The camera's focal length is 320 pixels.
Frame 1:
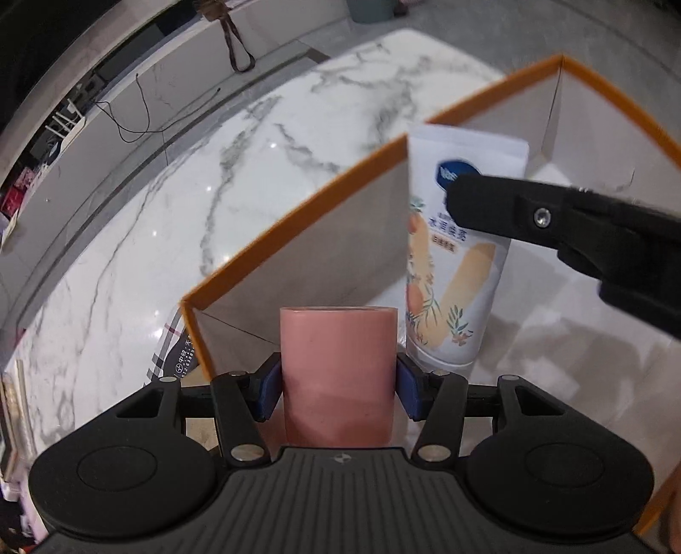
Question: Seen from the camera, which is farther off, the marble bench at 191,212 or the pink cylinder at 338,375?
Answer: The marble bench lies farther out.

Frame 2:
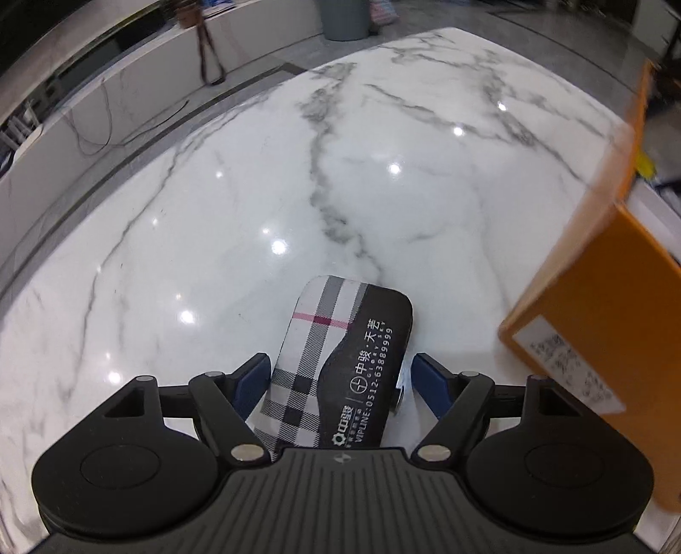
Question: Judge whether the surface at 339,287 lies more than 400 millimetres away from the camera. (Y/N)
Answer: N.

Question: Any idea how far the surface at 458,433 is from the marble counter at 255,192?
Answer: Around 213 millimetres.

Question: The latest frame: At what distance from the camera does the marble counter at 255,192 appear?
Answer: Approximately 227 millimetres.

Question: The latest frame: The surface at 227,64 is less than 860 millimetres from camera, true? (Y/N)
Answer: N.

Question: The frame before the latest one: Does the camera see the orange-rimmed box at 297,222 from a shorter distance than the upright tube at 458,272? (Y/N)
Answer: N.

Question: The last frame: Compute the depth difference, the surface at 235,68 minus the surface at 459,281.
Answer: It's 973 millimetres deeper.

